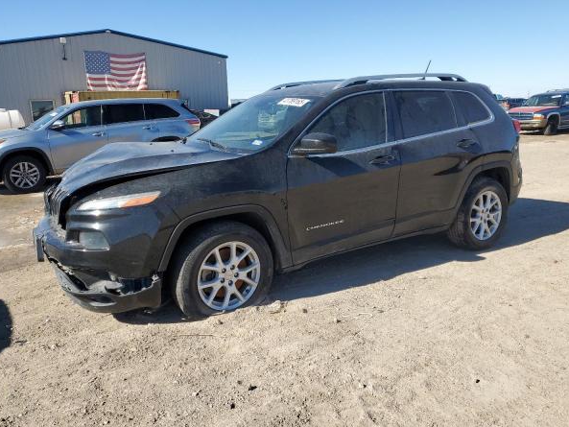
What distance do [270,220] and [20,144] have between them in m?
7.22

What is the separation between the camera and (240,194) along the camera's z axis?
332cm

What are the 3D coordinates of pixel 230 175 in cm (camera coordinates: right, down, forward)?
(-40, -28, 333)

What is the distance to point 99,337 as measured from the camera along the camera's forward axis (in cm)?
320

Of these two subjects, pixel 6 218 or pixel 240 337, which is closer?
pixel 240 337

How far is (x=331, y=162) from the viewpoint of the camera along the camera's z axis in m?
3.72

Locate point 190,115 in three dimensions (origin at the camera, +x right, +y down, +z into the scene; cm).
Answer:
(-210, -218, 1000)

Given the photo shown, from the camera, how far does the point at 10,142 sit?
336 inches

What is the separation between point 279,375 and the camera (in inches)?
108

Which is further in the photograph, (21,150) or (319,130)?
(21,150)

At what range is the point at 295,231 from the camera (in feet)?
11.9

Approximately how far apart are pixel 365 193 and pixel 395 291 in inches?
34.9

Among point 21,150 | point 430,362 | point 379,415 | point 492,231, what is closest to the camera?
point 379,415

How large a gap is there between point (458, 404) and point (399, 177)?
2.13 m

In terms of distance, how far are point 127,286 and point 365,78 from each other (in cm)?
275

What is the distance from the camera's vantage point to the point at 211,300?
337 centimetres

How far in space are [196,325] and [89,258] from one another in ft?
2.95

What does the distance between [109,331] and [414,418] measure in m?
2.18

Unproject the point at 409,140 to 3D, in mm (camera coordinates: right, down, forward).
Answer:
(1160, -678, 4192)

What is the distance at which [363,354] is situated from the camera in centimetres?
294

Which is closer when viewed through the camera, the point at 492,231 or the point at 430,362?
the point at 430,362

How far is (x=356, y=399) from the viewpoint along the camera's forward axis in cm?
250

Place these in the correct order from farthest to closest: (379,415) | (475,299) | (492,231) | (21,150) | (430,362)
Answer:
(21,150) → (492,231) → (475,299) → (430,362) → (379,415)
